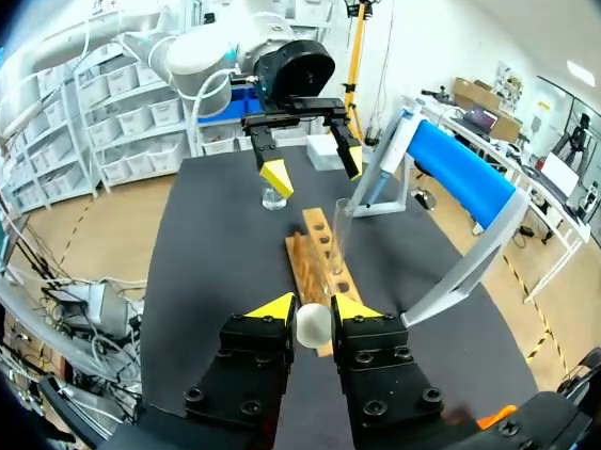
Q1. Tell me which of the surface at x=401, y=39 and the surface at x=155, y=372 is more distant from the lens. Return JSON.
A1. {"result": "surface at x=401, y=39"}

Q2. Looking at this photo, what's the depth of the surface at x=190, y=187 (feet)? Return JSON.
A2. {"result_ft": 2.0}

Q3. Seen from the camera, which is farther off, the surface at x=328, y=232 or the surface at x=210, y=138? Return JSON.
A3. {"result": "surface at x=210, y=138"}

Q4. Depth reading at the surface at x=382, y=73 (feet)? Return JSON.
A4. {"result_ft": 6.7}

